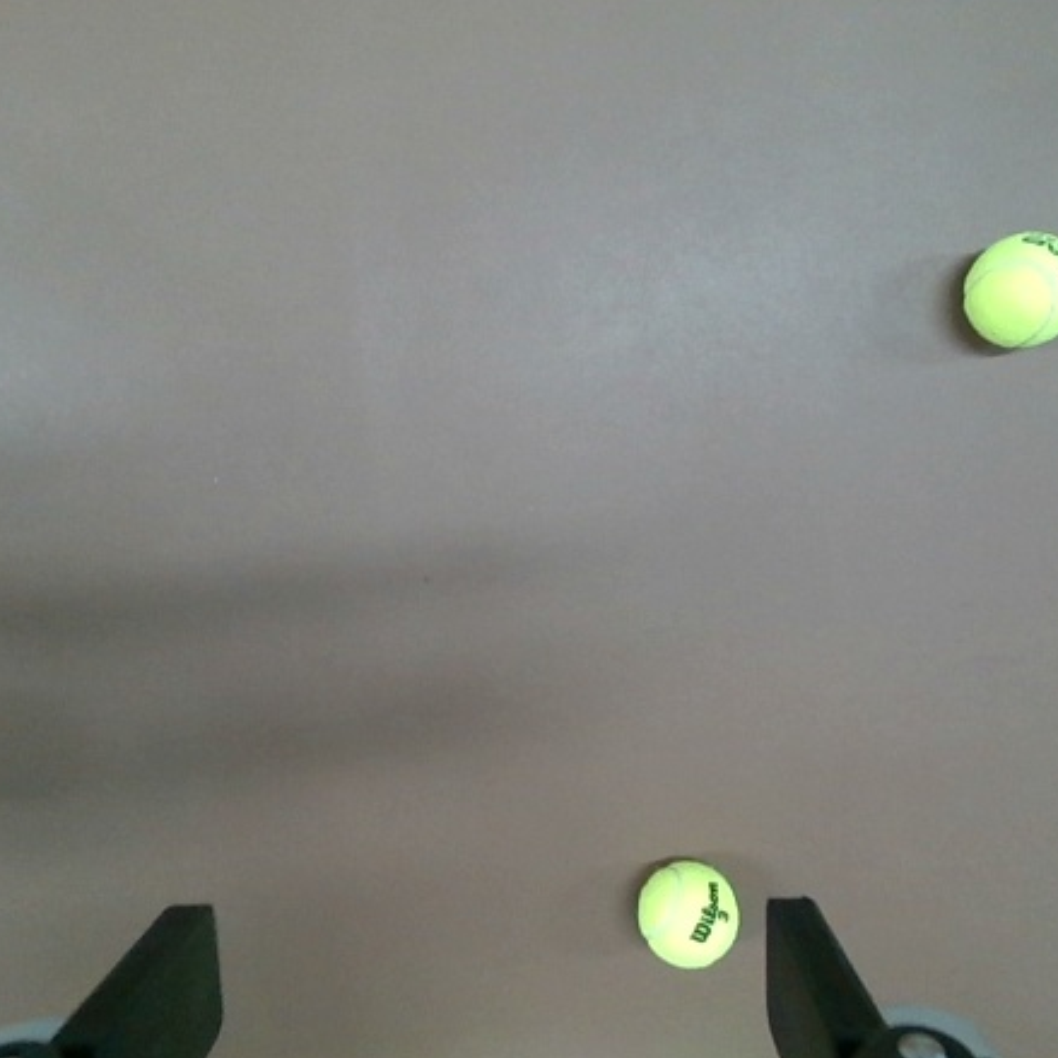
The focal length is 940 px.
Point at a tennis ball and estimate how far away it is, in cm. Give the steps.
Location: (1023, 292)
Opposite edges: (1025, 232), (1025, 345)
Size in the image = 345 − 232 = 113 px
Real size ≈ 6.5 cm
Distance from the camera = focal length × real size / size in the image = 940 × 6.5 / 113 = 54.1 cm
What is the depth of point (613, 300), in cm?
59.5
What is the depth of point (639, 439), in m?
0.61
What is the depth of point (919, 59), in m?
0.57
